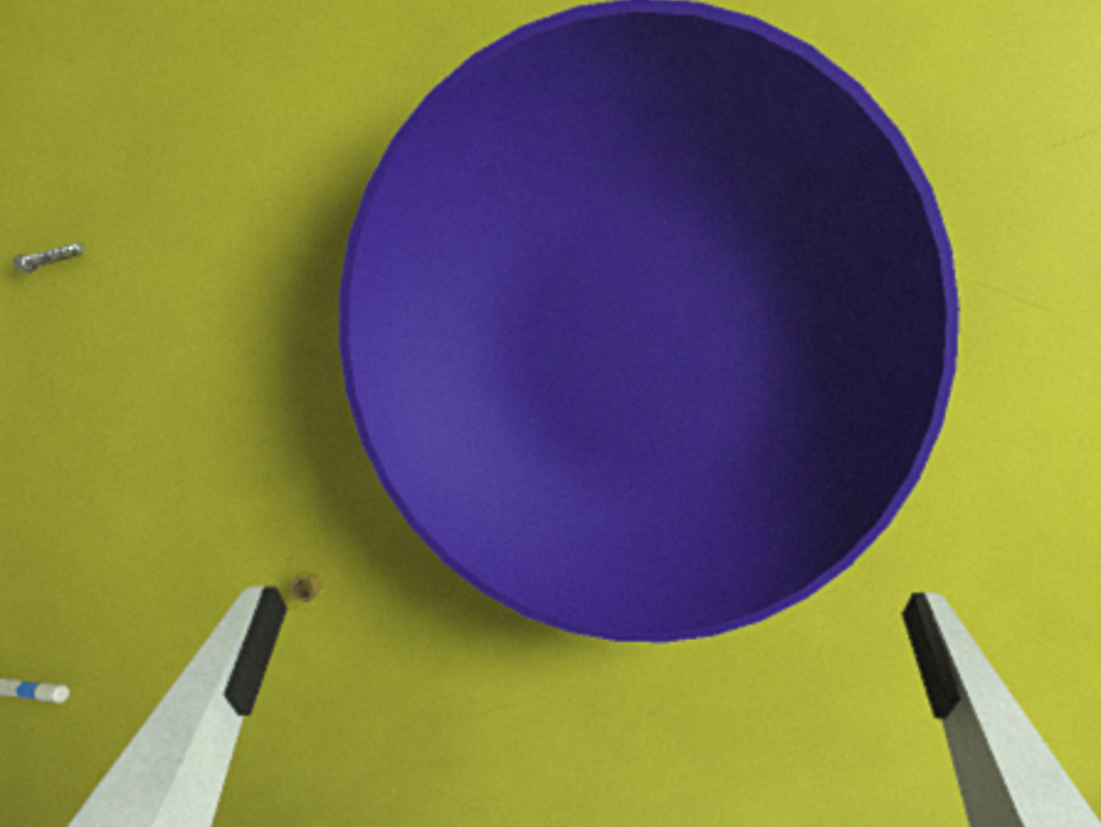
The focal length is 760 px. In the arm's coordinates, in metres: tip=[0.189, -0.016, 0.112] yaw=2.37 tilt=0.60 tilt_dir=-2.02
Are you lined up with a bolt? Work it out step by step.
Bolt: pixel (45, 257)
Spot straight below the gripper: (679, 460)
Offset right in the image ≈ -0.223 m
Offset up in the image ≈ 0.060 m
Image right, in the arm's axes = (cos(yaw), sin(yaw)) = (cos(2.37), sin(2.37)) = (-0.717, 0.697)
Image up, in the arm's axes = (-sin(yaw), cos(yaw)) = (-0.697, -0.717)
Move = offset right × image right + offset up × image up = -0.223 × (-0.717, 0.697) + 0.060 × (-0.697, -0.717) = (0.118, -0.198) m
Goal = tip + move = (0.189, -0.016) + (0.118, -0.198) = (0.307, -0.214) m
Length of the move = √(0.118² + (-0.198)²) = 0.230 m
Lined up (within 0.02 m)? 0.230 ≥ 0.02, so no
